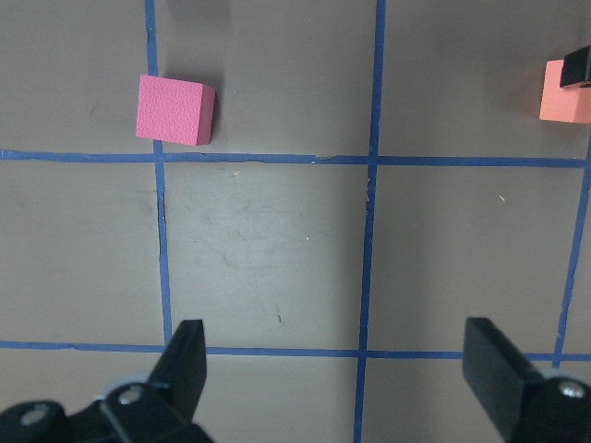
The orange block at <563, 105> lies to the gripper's right.
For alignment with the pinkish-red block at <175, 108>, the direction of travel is left.
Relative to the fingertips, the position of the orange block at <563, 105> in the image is higher.
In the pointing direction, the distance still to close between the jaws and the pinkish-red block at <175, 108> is 279 millimeters.
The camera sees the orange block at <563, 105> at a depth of 426 millimeters.
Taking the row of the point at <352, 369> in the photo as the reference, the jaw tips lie above it.
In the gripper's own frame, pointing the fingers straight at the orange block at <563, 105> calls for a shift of 240 millimeters right and 94 millimeters up.
